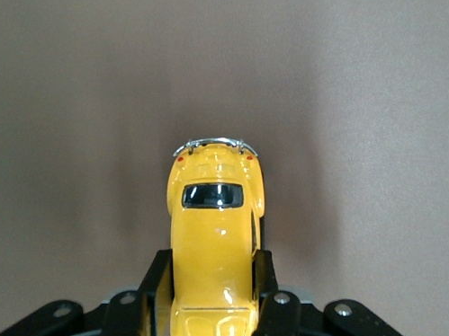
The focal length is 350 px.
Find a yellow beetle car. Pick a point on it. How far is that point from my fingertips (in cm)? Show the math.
Where the fingertips would meet: pixel (213, 269), depth ≈ 16.4 cm
Yellow beetle car: pixel (215, 192), depth ≈ 14.2 cm
Ahead = object depth - fingertip depth = 14.2 - 16.4 = -2.2 cm
Right of the fingertips ≈ 0.2 cm
Down from the fingertips ≈ -4.0 cm
Straight-line distance = √(ahead² + right² + down²) = √((-2.2)² + 0.2² + (-4.0)²) = 4.6 cm
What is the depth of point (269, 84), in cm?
16.2
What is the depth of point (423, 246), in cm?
15.7
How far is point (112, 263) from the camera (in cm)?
18.2
